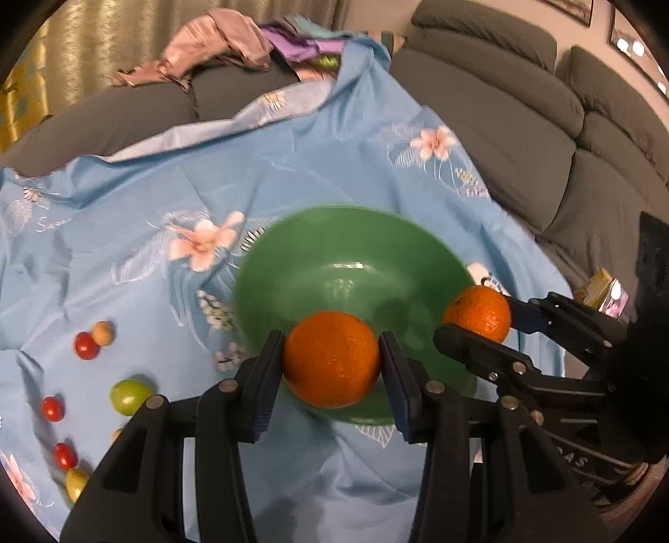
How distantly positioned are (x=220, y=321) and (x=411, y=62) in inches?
35.54

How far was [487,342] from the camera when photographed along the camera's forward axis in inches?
4.03

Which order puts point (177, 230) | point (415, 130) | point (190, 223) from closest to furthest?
point (177, 230) → point (190, 223) → point (415, 130)

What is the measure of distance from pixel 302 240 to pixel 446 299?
0.158 meters

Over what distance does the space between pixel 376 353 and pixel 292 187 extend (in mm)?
350

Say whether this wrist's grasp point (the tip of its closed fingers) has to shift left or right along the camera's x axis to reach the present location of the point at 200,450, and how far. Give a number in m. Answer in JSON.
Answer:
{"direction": "left", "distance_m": 0.033}

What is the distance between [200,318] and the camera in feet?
0.711

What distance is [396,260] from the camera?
283mm

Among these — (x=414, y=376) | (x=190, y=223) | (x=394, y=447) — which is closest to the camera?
(x=414, y=376)

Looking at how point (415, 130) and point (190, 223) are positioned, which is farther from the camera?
point (415, 130)

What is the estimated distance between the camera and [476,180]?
478 millimetres

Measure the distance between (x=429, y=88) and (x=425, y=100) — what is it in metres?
0.060

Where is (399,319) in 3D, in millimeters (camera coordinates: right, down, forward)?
(68, 49, 265)

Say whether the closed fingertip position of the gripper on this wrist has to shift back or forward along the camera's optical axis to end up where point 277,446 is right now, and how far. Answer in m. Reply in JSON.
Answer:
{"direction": "forward", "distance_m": 0.029}

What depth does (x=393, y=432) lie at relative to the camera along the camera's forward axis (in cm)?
18.9

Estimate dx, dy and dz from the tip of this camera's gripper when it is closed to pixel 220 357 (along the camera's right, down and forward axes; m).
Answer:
(-0.096, 0.036, 0.061)

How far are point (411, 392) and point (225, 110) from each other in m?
0.600

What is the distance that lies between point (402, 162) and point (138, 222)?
54.5 cm

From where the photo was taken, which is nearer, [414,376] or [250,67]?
[414,376]

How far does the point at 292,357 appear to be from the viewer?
9.7 centimetres

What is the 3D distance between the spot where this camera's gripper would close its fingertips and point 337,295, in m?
0.143

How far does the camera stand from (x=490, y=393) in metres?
0.220

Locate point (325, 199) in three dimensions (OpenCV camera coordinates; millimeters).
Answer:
(-15, -114, 388)

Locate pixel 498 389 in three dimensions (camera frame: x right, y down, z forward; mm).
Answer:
(74, 53, 90)

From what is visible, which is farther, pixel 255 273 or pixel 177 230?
pixel 177 230

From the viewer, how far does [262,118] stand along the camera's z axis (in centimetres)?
47.0

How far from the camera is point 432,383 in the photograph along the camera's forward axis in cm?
7.6
